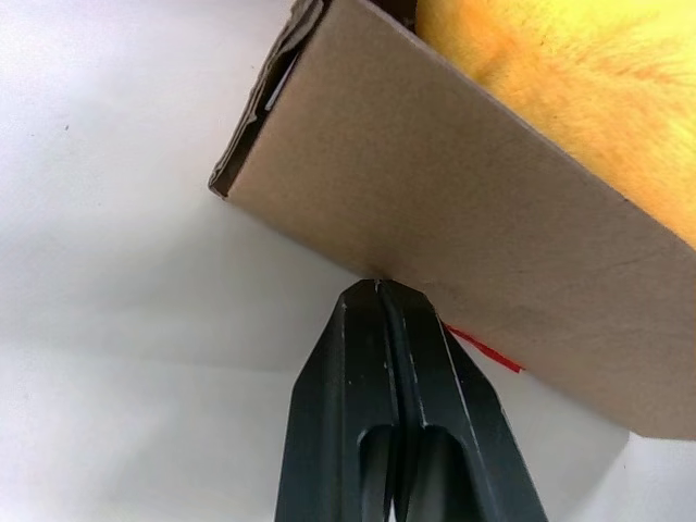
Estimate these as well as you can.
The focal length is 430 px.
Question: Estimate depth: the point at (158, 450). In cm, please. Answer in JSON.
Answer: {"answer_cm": 8.5}

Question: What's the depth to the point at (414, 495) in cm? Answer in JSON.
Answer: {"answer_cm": 6.2}

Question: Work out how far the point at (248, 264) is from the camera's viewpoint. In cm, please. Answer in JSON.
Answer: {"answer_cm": 9.6}

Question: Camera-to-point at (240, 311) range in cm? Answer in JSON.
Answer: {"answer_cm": 9.4}

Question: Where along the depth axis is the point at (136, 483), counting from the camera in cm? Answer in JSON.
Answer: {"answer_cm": 8.3}

